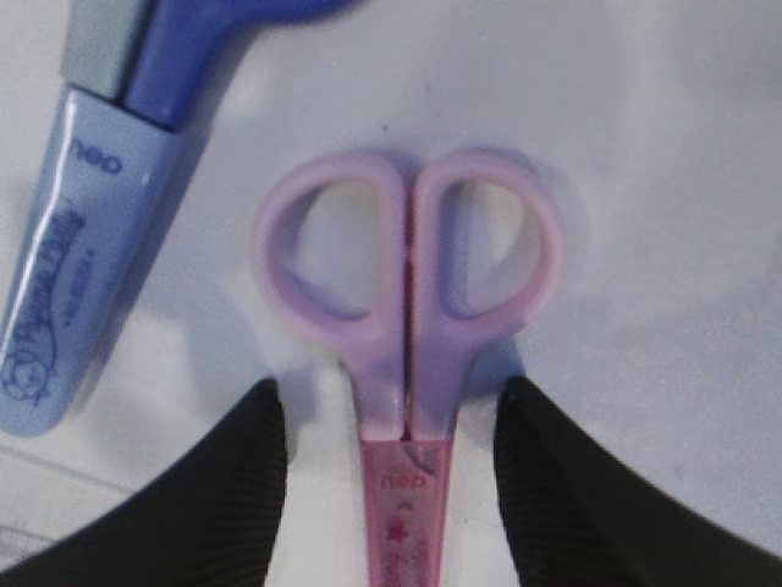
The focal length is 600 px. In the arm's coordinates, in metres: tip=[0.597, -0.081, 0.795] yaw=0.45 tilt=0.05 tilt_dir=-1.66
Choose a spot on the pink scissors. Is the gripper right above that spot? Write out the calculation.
Pink scissors: pixel (409, 306)
Where the gripper would land: (387, 396)
Offset right in the picture ~ 0.004 m
Offset up in the picture ~ 0.022 m
Picture right, in the arm's axes = (cos(yaw), sin(yaw)) = (cos(0.45), sin(0.45)) = (0.900, 0.435)
Picture up, in the arm's axes = (-sin(yaw), cos(yaw)) = (-0.435, 0.900)
Move = offset right * picture right + offset up * picture up = 0.004 * (0.900, 0.435) + 0.022 * (-0.435, 0.900) = (-0.006, 0.022) m
Target = tip + move = (0.597, -0.081) + (-0.006, 0.022) = (0.591, -0.059) m
Length of the move = sqrt((-0.006)**2 + 0.022**2) = 0.023 m
Lined up (within 0.02 m)? 0.023 >= 0.02, so no
